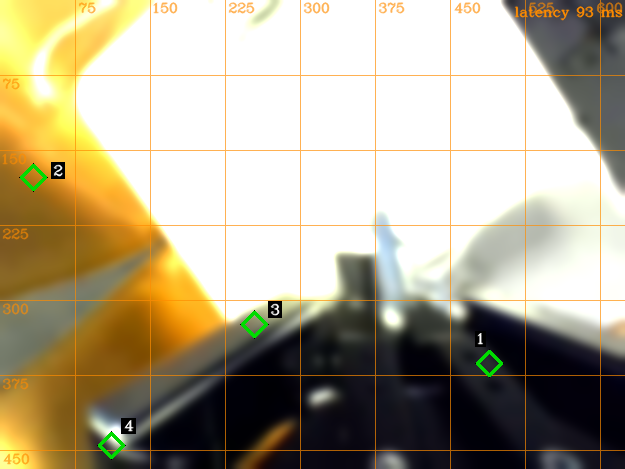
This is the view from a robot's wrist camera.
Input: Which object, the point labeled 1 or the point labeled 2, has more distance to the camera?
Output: point labeled 2
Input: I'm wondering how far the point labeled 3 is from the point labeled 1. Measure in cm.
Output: 5.3
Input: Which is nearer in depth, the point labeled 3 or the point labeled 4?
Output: point labeled 4
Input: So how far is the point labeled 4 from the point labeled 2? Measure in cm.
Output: 53.1
